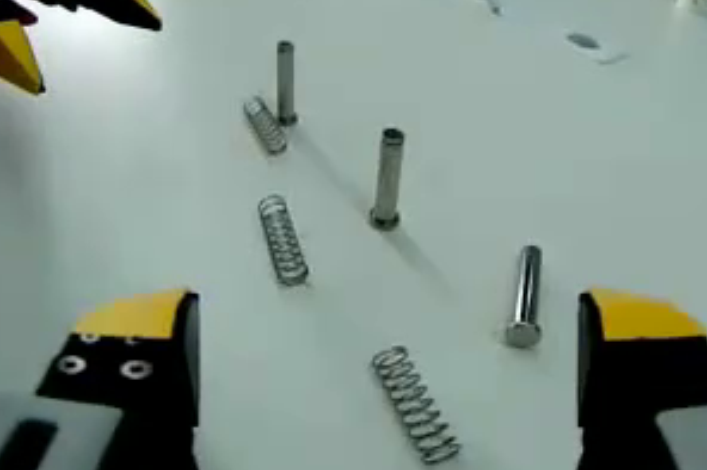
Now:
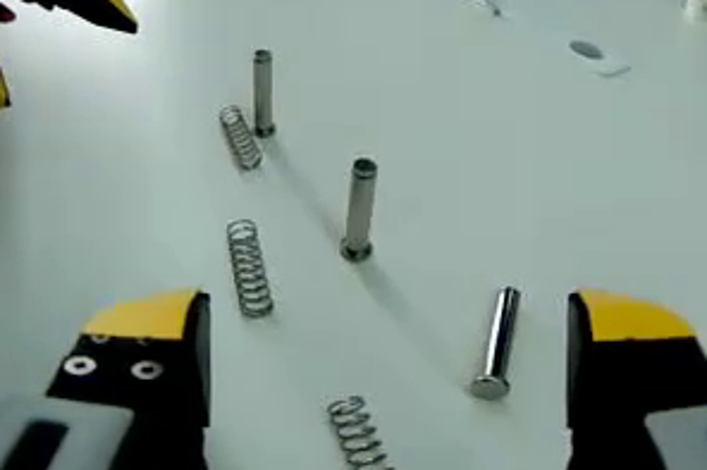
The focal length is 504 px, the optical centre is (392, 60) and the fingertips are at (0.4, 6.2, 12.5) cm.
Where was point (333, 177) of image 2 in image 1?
[356, 157]
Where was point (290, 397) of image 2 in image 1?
[329, 356]
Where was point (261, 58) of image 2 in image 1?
[284, 48]
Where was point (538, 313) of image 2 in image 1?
[559, 270]
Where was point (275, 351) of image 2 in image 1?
[312, 315]
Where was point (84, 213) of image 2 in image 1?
[117, 199]
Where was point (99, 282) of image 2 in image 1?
[135, 262]
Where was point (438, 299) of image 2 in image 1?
[465, 260]
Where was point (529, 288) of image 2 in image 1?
[547, 247]
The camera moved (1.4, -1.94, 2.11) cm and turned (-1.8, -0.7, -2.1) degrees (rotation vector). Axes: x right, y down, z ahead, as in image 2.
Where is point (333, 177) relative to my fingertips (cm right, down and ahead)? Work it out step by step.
Same point in image 1: (356, 157)
Lens distortion: small
With the camera's turn undone = (356, 157) rotated by (1.8, 0.7, 2.1) degrees = (359, 139)
Shift in y = 139 - 177 = -38 px
Pixels from centre = 139 - 60 = 79 px
Depth = (focal length * move down - pixels from centre * move ahead) / shift = (504 * (-1.94) - 79 * 2.11) / (-38) = (-977.76 - 166.69) / (-38) = -1144.45 / (-38) = 30.1 cm
Right of the camera ≈ -3.6 cm
Down from the camera ≈ 7.2 cm
Offset = (right, down, depth) - fingertips = (-3.6, 7.2, 30.1) - (0.4, 6.2, 12.5) = (-4.0, 1.0, 17.6) cm
Between the fingers? no
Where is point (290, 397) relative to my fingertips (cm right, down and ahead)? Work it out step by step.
Same point in image 1: (329, 356)
Lens distortion: too large to triangulate
Estimated depth ≈ 16.8 cm
Right of the camera ≈ -4.1 cm
Down from the camera ≈ 13.7 cm
Offset = (right, down, depth) - fingertips = (-4.1, 13.7, 16.8) - (0.4, 6.2, 12.5) = (-4.5, 7.5, 4.3) cm
Between the fingers? no
